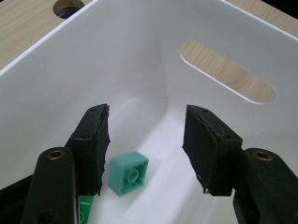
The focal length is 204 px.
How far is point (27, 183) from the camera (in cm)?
6.9
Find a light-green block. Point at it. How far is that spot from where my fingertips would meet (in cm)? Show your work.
Where the fingertips would meet: pixel (147, 125), depth ≈ 11.4 cm
Light-green block: pixel (128, 172), depth ≈ 18.4 cm
Ahead = object depth - fingertip depth = 18.4 - 11.4 = 7.0 cm
Right of the fingertips ≈ -1.1 cm
Down from the fingertips ≈ 4.8 cm
Straight-line distance = √(ahead² + right² + down²) = √(7.0² + (-1.1)² + 4.8²) = 8.6 cm
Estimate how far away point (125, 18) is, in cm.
15.0
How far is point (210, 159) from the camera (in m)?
0.079
